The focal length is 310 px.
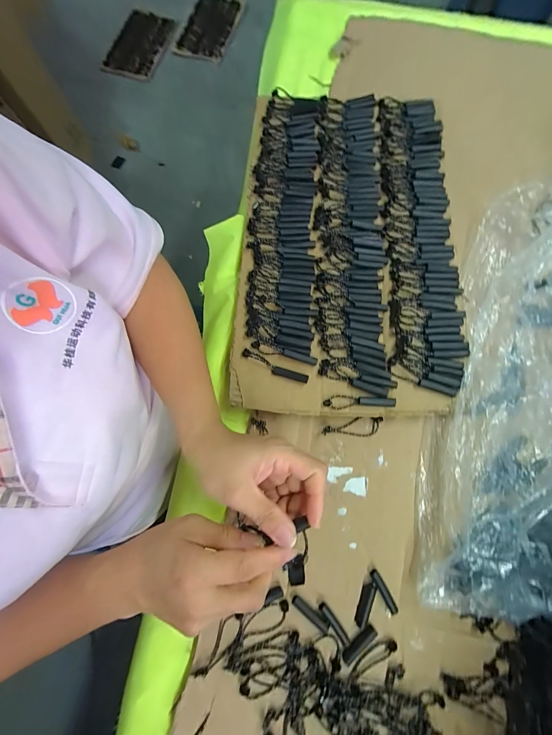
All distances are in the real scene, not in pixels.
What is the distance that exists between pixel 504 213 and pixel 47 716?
2.237 meters

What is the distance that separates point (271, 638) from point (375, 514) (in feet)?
0.492

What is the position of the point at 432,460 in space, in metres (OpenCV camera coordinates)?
(0.159, 0.094, 0.317)

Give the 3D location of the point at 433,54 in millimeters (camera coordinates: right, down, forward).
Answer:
(244, -485, 484)

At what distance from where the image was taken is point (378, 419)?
32.9cm

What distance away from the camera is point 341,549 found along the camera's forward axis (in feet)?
1.008

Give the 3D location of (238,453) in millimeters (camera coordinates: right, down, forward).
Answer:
(-28, 64, 233)

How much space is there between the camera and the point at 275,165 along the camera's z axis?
40.2cm

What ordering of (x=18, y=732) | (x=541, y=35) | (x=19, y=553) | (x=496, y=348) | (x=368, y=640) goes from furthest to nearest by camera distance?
(x=18, y=732) → (x=541, y=35) → (x=496, y=348) → (x=368, y=640) → (x=19, y=553)

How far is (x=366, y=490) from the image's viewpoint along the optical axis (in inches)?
12.48

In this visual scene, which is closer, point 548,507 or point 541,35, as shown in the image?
point 548,507

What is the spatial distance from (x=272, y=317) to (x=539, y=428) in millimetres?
303

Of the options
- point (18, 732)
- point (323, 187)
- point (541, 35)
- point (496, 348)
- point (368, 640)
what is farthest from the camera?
point (18, 732)

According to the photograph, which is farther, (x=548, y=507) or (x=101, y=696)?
(x=101, y=696)

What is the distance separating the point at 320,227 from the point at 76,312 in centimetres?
28.9

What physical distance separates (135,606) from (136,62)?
2.082 m

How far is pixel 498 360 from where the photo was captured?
0.335 m

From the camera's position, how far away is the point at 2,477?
7.24 inches

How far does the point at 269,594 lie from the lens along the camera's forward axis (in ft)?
0.979

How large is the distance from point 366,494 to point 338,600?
100mm

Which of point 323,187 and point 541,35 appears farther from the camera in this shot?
point 541,35

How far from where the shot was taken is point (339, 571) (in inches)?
11.92

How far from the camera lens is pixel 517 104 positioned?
1.699ft
